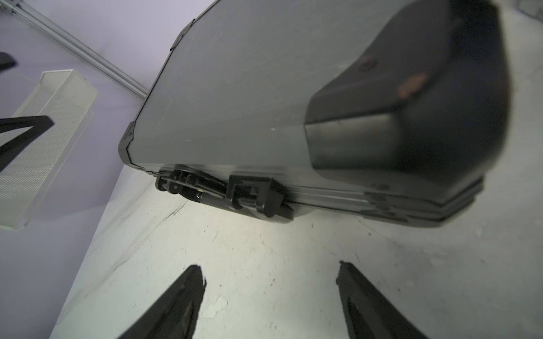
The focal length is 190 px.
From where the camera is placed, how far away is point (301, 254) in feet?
0.507

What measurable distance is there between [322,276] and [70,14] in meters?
0.815

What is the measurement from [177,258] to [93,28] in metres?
0.663

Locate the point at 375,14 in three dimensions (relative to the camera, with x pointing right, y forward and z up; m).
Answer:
(0.040, 0.071, 0.053)

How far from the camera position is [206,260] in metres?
0.217

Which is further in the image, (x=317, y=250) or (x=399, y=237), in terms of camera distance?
(x=317, y=250)

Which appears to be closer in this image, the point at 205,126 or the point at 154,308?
the point at 154,308

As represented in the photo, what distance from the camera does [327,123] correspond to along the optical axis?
0.208 ft

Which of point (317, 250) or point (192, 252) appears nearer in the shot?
point (317, 250)

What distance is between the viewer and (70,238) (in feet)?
1.631

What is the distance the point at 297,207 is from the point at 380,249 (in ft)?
0.229

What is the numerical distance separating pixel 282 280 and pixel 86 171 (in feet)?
2.217

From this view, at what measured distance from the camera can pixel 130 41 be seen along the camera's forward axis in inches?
21.67

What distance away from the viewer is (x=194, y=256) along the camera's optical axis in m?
0.232

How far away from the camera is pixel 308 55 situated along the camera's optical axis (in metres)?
0.087

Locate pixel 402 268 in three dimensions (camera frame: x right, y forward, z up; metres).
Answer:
(0.081, 0.114, -0.058)

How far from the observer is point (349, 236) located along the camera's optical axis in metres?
0.139

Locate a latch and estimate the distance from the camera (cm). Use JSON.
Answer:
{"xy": [252, 191], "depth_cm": 11.7}
